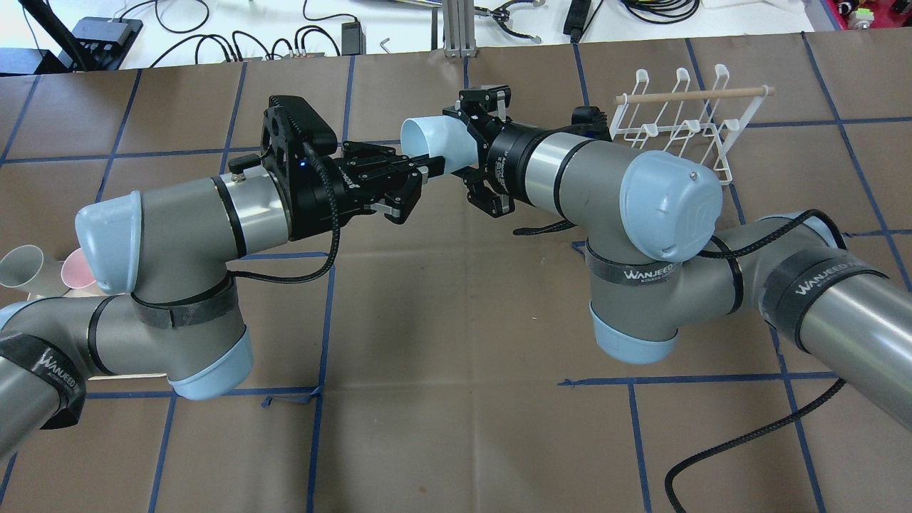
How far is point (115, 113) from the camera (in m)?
1.069
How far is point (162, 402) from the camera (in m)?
0.800
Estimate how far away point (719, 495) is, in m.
0.705
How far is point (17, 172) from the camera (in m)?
1.013
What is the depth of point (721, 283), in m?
0.423
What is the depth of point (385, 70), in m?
1.072
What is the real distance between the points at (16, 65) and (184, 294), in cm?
120.6
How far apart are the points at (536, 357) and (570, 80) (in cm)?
58.3
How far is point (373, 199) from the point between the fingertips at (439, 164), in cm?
11.1
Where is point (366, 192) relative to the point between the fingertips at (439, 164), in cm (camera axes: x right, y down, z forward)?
-6.8, 4.2, -7.7
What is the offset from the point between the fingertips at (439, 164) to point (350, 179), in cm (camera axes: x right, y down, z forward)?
-8.7, 2.8, -6.5
